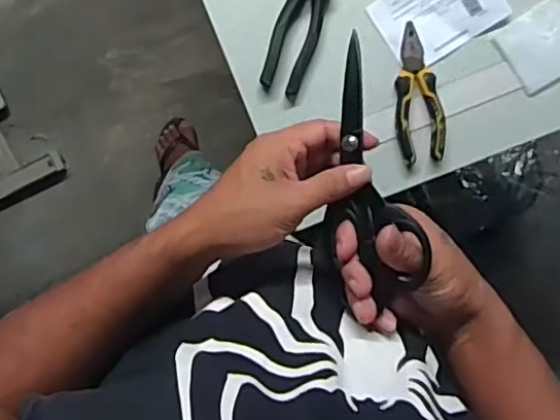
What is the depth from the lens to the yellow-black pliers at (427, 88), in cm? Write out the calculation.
Opposite edges: (416, 29), (430, 156)
True size across the view ≈ 14.8 cm
Size in the image = √((430 − 416)² + (156 − 29)²) = 128 px
Focal length ≈ 570 px
Distance = focal length × true size / size in the image = 570 × 14.8 / 128 = 65.9 cm
